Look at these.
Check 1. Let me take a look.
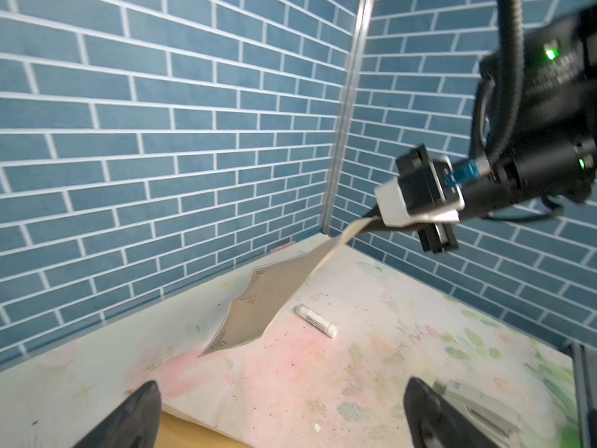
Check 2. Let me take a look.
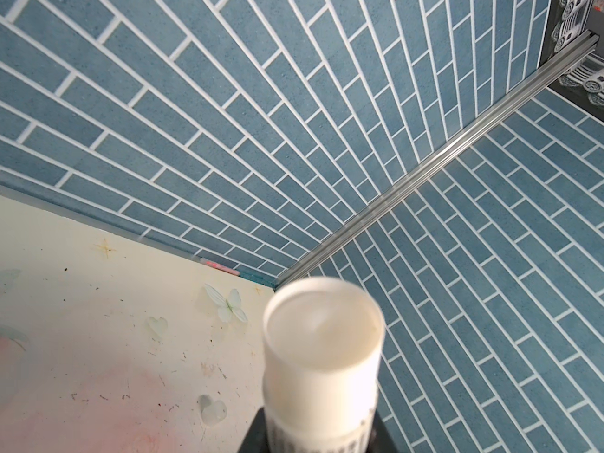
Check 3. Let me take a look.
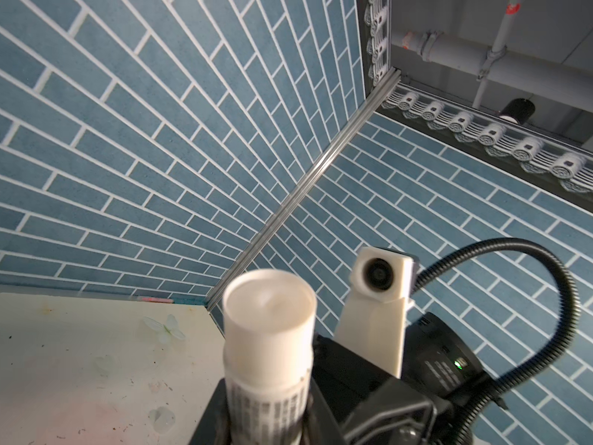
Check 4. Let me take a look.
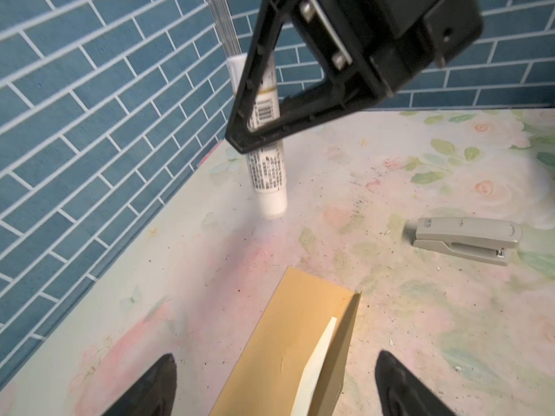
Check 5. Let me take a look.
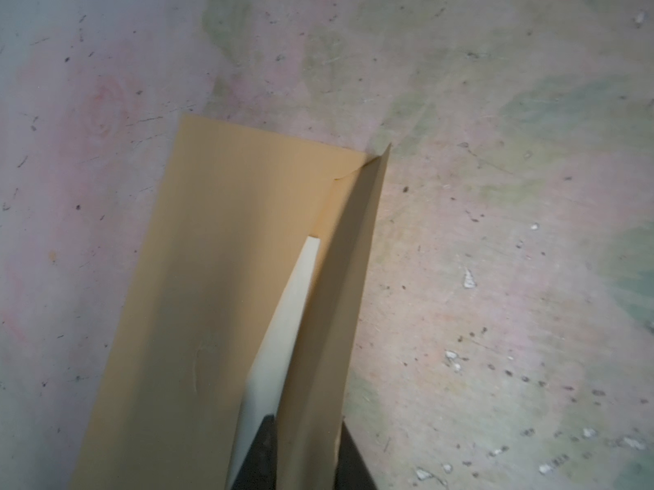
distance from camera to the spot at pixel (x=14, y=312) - 15 centimeters
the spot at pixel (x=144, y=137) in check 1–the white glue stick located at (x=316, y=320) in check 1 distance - 48 centimeters
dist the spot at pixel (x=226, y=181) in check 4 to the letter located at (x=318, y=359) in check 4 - 41 centimeters
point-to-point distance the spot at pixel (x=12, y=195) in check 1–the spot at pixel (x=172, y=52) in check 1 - 33 centimeters
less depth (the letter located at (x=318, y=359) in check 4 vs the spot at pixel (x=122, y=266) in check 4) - the letter located at (x=318, y=359) in check 4
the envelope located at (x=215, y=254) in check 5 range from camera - 14 centimeters
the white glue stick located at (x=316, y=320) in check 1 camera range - 54 centimeters
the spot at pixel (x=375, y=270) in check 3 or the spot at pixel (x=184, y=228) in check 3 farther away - the spot at pixel (x=184, y=228) in check 3
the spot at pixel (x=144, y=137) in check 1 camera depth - 45 centimeters
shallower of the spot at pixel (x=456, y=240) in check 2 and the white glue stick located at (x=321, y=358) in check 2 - the white glue stick located at (x=321, y=358) in check 2
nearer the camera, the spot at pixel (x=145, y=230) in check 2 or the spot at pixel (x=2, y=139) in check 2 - the spot at pixel (x=2, y=139) in check 2
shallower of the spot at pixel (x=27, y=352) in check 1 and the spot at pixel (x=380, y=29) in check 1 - the spot at pixel (x=27, y=352) in check 1
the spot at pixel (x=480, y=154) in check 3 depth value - 72 centimeters
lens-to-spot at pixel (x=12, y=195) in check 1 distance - 34 centimeters
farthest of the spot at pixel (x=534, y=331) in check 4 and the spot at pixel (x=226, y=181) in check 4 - the spot at pixel (x=226, y=181) in check 4
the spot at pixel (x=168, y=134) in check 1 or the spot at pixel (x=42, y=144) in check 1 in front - the spot at pixel (x=42, y=144) in check 1
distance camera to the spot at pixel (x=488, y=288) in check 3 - 63 centimeters
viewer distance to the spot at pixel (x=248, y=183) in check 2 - 61 centimeters
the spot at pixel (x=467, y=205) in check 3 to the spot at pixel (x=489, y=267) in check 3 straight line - 15 centimeters
